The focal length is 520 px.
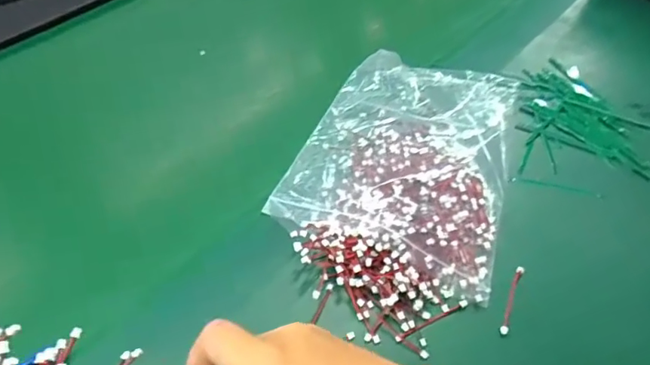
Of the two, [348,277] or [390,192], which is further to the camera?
[390,192]

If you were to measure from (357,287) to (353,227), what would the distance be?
0.146 ft

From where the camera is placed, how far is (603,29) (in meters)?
0.60

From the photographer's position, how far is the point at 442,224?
1.267ft

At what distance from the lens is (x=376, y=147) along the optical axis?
0.45 meters

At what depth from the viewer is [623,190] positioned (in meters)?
0.44

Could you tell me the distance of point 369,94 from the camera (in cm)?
49.2

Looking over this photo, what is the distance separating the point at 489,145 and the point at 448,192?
8.0 cm

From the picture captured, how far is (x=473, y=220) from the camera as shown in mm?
402

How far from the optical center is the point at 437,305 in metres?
0.36

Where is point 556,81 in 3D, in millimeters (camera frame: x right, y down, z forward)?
(234, -102, 522)

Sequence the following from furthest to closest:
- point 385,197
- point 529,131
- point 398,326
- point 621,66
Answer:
1. point 621,66
2. point 529,131
3. point 385,197
4. point 398,326

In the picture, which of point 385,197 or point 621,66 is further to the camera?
point 621,66

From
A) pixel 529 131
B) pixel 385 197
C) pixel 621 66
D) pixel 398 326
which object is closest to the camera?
pixel 398 326

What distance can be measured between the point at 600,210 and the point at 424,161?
0.15m

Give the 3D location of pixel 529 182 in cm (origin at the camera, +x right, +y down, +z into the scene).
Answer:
(17.3, 0.0, 43.5)

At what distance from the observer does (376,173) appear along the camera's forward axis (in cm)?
42.0

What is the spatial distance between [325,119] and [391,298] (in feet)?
0.62

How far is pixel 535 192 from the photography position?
0.43m

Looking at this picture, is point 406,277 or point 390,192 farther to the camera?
point 390,192

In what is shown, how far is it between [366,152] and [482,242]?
121 mm

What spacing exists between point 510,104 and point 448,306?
230mm

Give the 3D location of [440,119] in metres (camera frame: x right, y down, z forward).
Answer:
(0.106, -0.058, 0.472)
